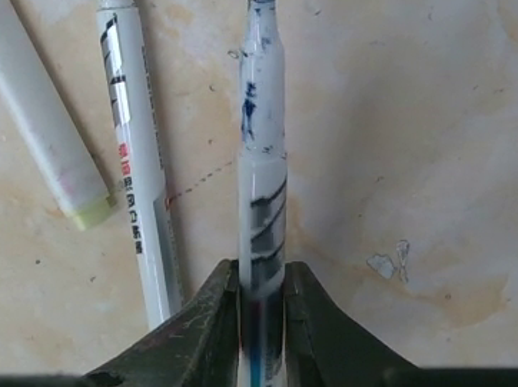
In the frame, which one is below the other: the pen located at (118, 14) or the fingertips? In the frame, the fingertips are below the pen located at (118, 14).
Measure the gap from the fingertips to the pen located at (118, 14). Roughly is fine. The gap is 3in.
